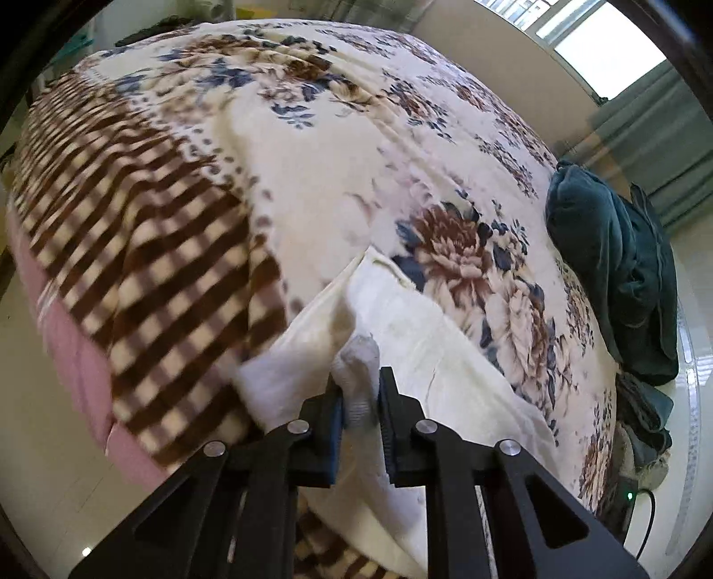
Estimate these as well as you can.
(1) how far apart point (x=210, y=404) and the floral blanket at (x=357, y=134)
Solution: 37.0cm
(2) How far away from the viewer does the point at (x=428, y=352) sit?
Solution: 23.2cm
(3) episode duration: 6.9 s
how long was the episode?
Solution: 6.9 s
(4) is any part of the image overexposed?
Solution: Yes, the window at the top right is blown out to white.
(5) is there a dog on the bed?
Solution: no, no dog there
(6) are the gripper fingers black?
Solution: Yes, both gripper fingers are black.
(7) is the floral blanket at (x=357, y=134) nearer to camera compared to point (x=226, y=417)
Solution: No
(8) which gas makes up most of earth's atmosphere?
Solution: nitrogen
